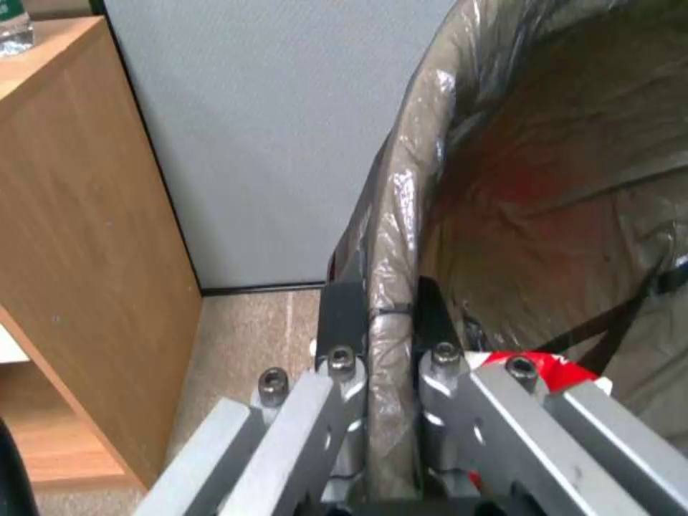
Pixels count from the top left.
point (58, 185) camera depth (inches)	15.5
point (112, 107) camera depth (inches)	19.1
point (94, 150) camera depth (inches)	17.8
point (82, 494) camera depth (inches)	23.0
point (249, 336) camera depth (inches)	28.7
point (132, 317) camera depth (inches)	20.7
